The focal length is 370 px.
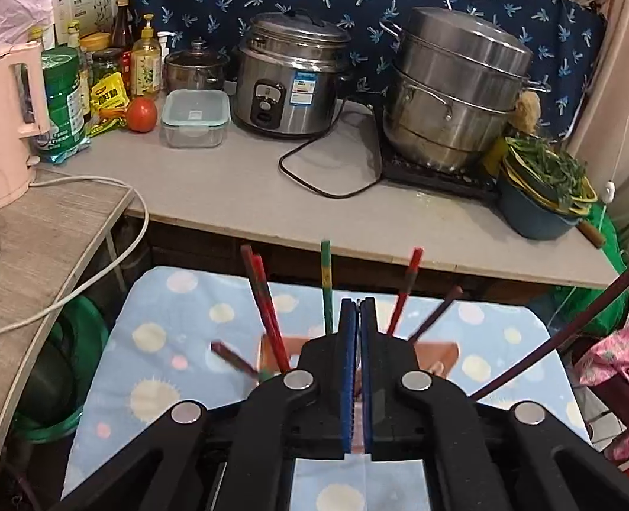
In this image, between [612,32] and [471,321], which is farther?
[612,32]

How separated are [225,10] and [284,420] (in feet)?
3.594

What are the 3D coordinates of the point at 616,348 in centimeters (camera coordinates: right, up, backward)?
(87.0, -31.1, -77.7)

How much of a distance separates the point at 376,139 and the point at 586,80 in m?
0.695

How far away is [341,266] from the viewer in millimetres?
649

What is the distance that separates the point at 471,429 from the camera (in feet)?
0.204

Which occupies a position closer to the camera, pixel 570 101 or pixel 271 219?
pixel 271 219

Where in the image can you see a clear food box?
(195, 120)

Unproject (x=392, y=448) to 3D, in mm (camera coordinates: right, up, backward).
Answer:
(15, -42, -69)

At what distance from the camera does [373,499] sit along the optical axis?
13.20 inches

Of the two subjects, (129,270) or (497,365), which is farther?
(129,270)

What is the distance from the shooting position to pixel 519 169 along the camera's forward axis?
2.167ft

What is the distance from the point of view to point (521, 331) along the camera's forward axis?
21.40 inches

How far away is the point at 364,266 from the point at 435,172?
0.272m

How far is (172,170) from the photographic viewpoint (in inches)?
25.62

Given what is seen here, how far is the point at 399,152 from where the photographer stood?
2.475 feet

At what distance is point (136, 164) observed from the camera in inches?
25.38

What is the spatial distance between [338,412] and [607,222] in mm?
1361

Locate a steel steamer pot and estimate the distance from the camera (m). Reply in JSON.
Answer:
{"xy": [458, 90], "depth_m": 0.597}

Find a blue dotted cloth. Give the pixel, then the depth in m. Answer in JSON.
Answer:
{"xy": [180, 321], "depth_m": 0.478}

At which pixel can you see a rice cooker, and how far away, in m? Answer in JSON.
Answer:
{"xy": [287, 84], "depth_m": 0.695}

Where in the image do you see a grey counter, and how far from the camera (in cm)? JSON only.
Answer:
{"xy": [251, 191], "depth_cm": 64.8}
